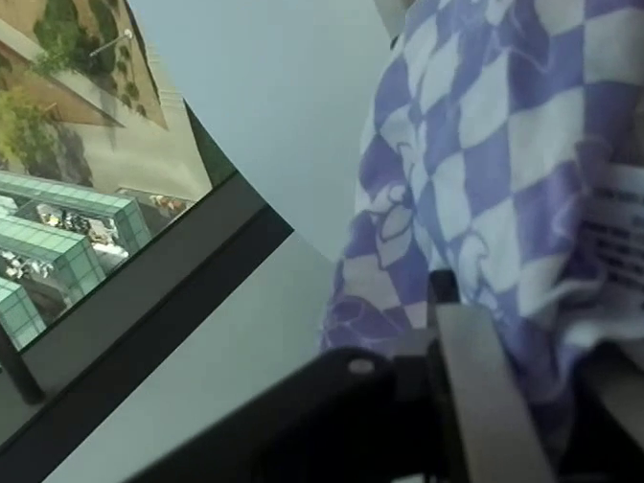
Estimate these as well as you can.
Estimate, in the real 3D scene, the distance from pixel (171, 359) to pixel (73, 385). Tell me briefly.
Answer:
approx 0.20 meters
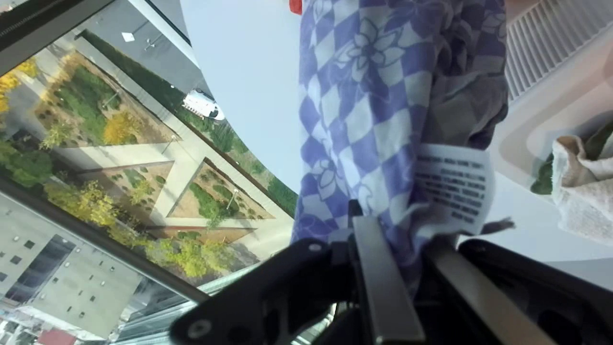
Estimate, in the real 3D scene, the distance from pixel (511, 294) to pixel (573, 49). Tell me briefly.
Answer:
approx 0.31 meters
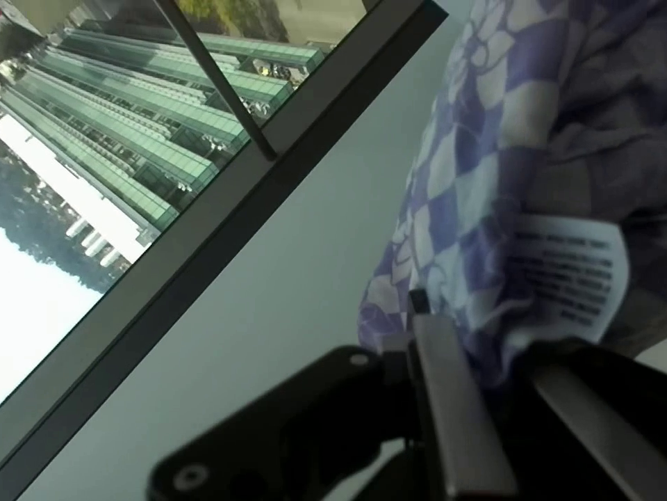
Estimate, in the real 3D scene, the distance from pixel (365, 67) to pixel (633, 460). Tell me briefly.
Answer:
approx 1.70 meters
